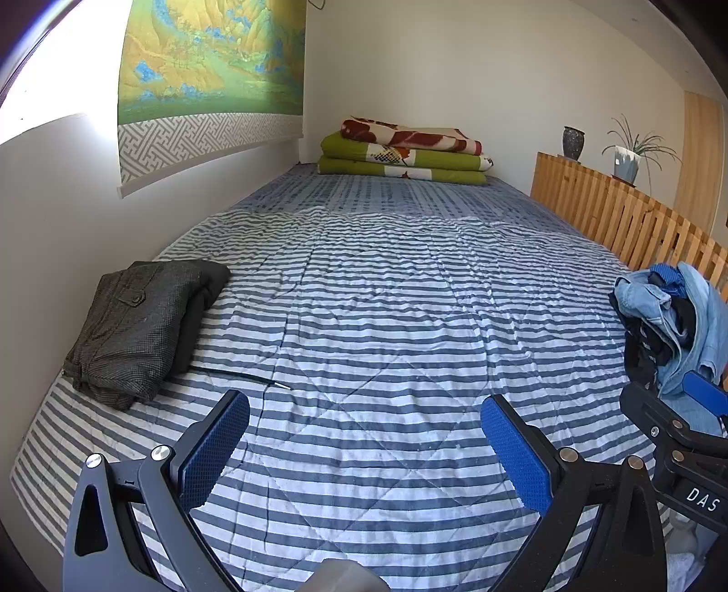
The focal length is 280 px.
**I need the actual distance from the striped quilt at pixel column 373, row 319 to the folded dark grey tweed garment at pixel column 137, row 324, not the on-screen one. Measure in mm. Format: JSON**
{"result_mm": 345}

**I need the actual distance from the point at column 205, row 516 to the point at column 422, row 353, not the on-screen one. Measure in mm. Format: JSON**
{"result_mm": 311}

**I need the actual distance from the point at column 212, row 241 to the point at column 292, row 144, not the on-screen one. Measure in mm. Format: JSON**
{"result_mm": 1188}

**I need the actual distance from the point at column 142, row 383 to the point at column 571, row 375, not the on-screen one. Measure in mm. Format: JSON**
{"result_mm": 548}

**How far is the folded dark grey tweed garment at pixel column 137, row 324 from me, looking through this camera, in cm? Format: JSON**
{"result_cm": 29.3}

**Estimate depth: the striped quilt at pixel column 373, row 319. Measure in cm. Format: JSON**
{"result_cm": 39.7}

